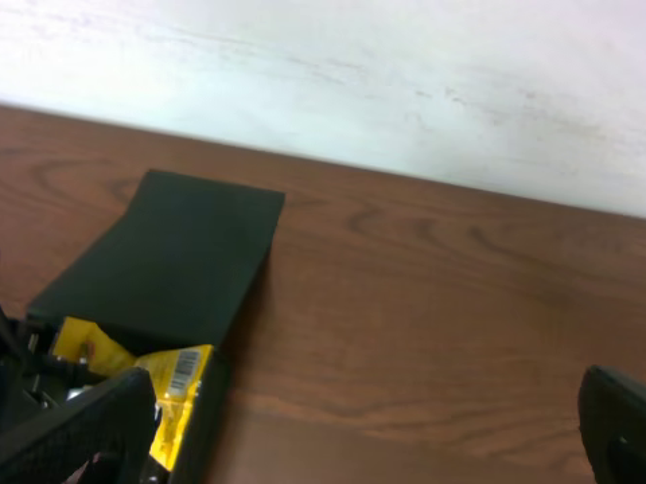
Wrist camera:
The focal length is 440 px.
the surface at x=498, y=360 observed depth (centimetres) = 51
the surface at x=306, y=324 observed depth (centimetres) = 53
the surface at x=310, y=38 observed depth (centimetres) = 50
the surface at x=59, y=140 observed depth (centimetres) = 67
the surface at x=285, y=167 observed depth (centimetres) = 64
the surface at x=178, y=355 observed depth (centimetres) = 44
